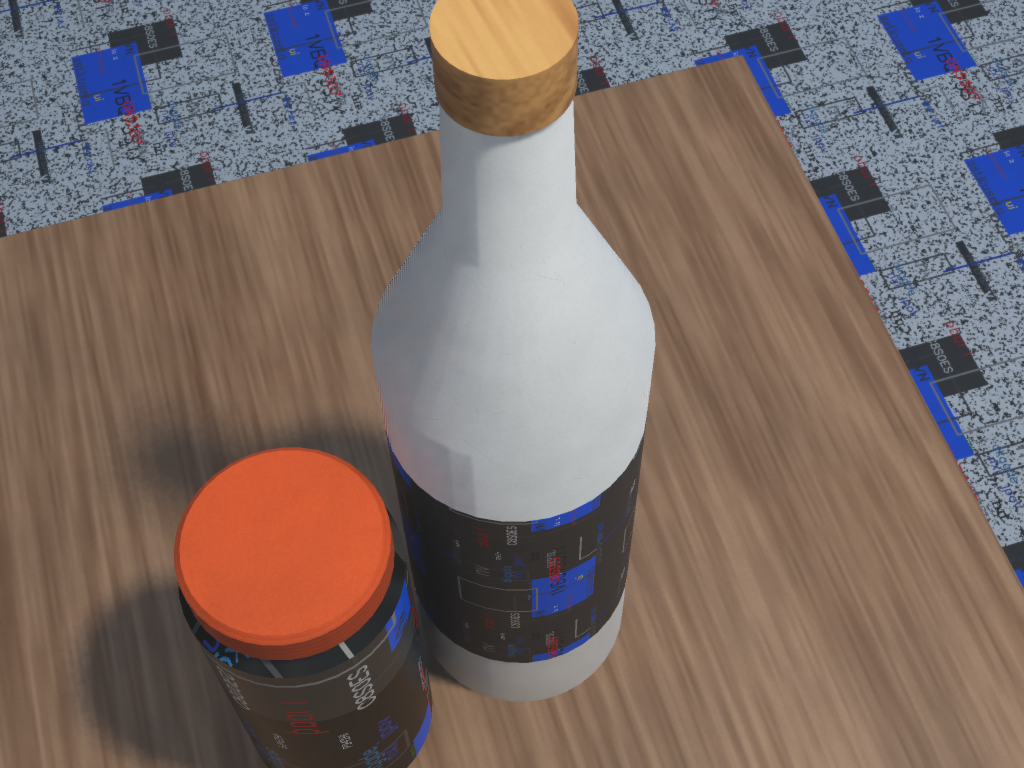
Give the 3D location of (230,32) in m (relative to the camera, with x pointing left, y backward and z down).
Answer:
(0.331, -1.736, -0.413)

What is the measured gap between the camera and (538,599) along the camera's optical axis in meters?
0.455

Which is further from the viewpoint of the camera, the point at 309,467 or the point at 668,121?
the point at 668,121

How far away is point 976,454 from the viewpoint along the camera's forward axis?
1431 millimetres

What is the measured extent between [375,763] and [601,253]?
0.213m

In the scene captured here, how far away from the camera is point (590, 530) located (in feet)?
1.398

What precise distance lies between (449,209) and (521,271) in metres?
0.022

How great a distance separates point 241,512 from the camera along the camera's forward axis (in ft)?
1.348

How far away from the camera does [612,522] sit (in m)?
0.436

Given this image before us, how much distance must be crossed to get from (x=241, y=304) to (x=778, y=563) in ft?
0.813

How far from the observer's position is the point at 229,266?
25.07 inches

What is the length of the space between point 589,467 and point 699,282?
0.253 meters

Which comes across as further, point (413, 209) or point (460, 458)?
point (413, 209)

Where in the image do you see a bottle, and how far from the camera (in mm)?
[514, 370], 359 mm

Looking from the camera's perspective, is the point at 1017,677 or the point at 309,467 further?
the point at 1017,677

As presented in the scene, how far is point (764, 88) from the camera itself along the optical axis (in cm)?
167.7

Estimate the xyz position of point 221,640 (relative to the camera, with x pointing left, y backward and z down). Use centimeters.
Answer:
(7.9, -40.2, 7.0)

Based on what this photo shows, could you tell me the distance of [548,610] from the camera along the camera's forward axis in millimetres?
464
